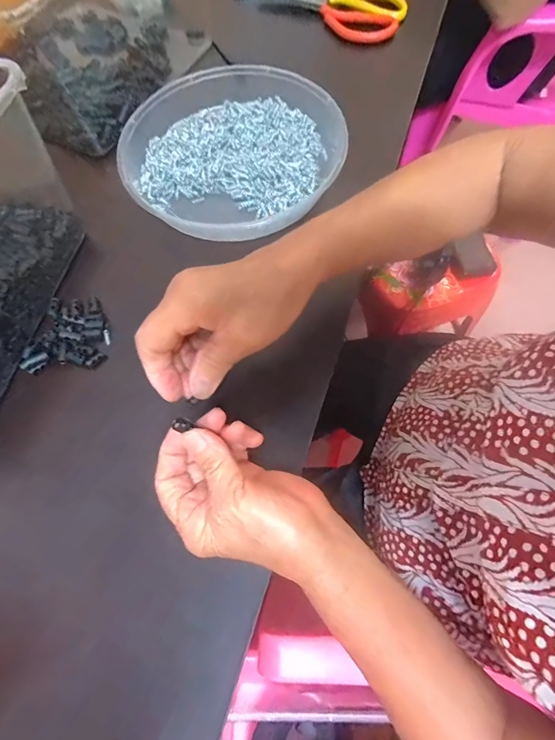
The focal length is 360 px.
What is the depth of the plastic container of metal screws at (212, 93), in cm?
39.5
